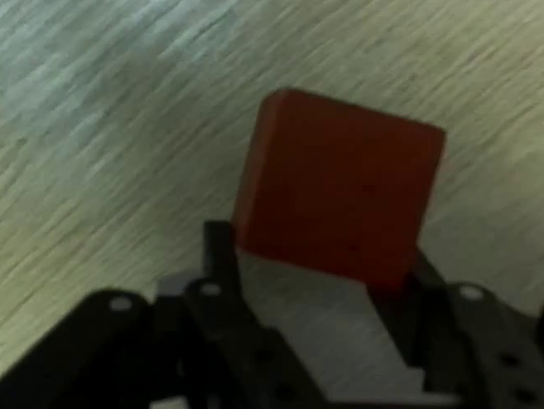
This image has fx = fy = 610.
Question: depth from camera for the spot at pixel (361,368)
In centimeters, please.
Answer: 20.7 cm

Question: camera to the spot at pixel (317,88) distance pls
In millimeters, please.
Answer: 195 mm

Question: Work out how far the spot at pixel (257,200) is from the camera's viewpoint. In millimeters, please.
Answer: 151 mm

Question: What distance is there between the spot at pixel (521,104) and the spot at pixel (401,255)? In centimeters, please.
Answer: 8.2 cm

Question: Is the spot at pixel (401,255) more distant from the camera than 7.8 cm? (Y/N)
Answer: Y

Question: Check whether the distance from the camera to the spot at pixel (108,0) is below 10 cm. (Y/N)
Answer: N

